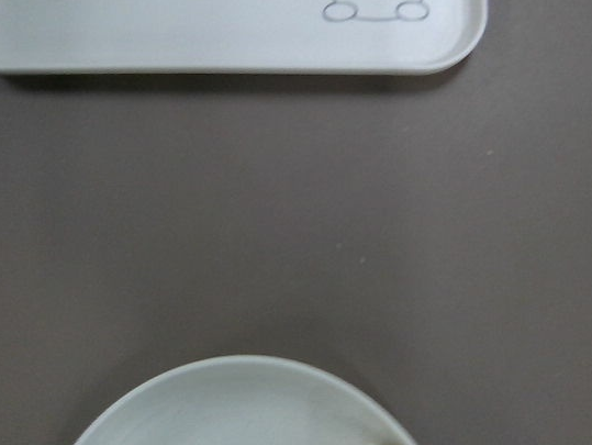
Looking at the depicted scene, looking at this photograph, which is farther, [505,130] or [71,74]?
[71,74]

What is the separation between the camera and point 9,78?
0.301 m

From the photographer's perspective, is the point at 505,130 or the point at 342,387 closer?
the point at 342,387

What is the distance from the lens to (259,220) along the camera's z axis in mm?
274

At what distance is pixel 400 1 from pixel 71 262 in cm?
23.5

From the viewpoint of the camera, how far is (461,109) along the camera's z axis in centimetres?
27.5

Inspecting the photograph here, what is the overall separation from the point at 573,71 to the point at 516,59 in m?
0.031

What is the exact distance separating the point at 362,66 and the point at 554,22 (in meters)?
0.109

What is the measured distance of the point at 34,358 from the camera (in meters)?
0.272

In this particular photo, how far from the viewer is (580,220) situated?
10.25 inches

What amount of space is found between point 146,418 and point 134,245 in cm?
8.8

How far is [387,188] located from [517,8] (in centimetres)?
12.7

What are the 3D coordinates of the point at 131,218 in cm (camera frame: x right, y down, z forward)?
(-9.1, -0.2, 28.0)

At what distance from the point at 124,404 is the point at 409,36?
0.242 metres

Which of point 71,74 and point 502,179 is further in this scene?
point 71,74

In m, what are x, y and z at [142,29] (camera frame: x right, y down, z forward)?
(-0.091, -0.114, 0.296)

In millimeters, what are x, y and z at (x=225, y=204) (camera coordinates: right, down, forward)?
(-38, -10, 277)

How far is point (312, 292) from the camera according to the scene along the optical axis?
10.47 inches

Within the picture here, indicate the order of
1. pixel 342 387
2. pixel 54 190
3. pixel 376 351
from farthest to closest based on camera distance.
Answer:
pixel 54 190 → pixel 376 351 → pixel 342 387

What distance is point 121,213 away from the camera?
0.281m

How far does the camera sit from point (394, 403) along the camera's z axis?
0.254 m

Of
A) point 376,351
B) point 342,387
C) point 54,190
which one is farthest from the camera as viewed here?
point 54,190

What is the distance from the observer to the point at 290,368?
0.788 ft
